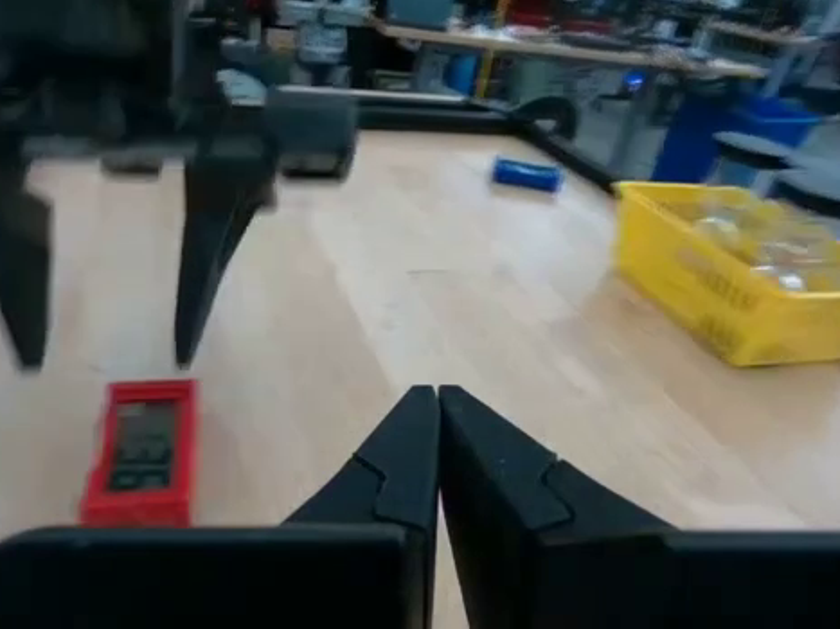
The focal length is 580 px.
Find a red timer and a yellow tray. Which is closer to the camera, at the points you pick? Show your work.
Red timer: pixel (137, 491), depth: about 19.4 cm
Yellow tray: pixel (765, 324), depth: about 30.6 cm
Depths: 19.4 < 30.6
Closer: red timer
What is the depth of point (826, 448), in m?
0.280
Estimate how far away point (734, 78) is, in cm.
244.0
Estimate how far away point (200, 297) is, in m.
0.213
